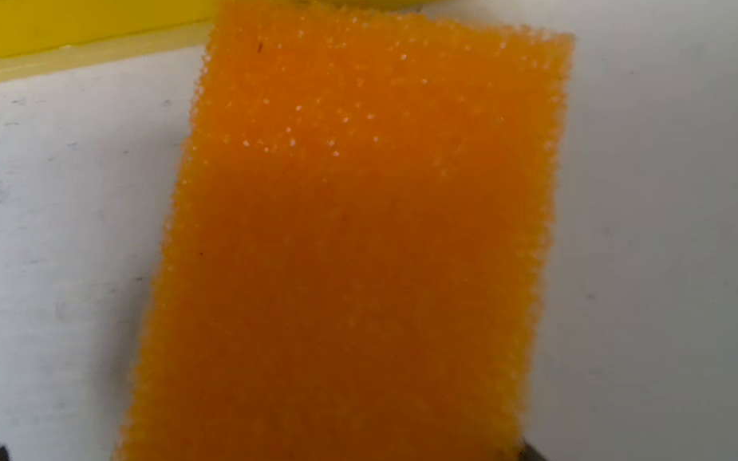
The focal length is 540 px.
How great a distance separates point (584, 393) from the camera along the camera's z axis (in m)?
0.127

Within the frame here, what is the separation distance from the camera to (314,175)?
9.7 centimetres

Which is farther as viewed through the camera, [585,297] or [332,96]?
[585,297]

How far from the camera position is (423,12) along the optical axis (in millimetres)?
127

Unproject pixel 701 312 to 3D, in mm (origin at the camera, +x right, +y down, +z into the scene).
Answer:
(67, 15, 133)

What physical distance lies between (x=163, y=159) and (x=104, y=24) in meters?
0.031

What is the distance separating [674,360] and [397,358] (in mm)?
65

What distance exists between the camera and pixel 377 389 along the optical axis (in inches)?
3.86

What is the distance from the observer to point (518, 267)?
0.340 feet

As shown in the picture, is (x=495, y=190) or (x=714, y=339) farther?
(x=714, y=339)

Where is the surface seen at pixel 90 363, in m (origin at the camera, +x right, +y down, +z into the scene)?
(-0.062, 0.028, 0.114)

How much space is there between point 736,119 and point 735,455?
6.6 centimetres

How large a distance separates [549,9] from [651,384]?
7.8 cm

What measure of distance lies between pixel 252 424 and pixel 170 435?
0.014 m

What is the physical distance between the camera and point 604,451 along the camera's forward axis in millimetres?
127

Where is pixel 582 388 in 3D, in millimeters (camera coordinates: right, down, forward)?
(41, 29, 127)

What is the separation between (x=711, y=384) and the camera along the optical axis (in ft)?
0.433

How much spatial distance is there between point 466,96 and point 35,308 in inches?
4.00

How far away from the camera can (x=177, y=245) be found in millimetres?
94

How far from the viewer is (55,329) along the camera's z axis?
11.3 cm
